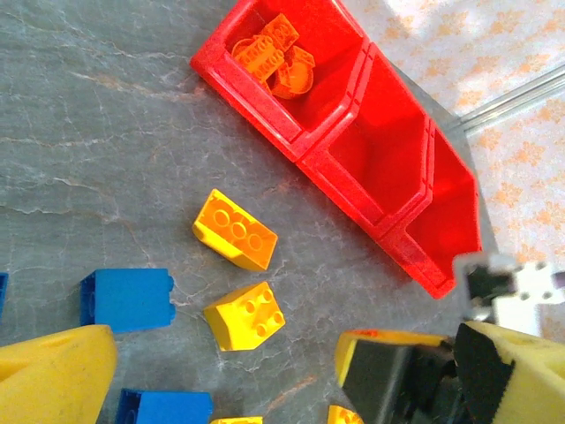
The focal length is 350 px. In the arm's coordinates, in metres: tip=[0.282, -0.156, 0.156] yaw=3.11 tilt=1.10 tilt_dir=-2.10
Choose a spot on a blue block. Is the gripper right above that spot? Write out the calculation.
Blue block: pixel (126, 299)
Where the gripper would land: (108, 361)
Error right in the picture ~ -0.006 m, after correcting for the viewing angle (in raw pixels, the point is right of the landing spot)
Error up in the picture ~ 0.028 m
Picture right, in the arm's axes = (cos(yaw), sin(yaw)) = (cos(3.11), sin(3.11)) = (-1.000, 0.032)
Picture up, in the arm's axes = (-sin(yaw), cos(yaw)) = (-0.032, -1.000)
Move = error right * picture right + error up * picture up = -0.006 * (-1.000, 0.032) + 0.028 * (-0.032, -1.000) = (0.005, -0.028) m
Goal = tip + move = (0.282, -0.156) + (0.005, -0.028) = (0.287, -0.184) m
Length of the move = sqrt(0.005**2 + (-0.028)**2) = 0.028 m
Lined up (within 0.02 m)? 0.028 >= 0.02, so no
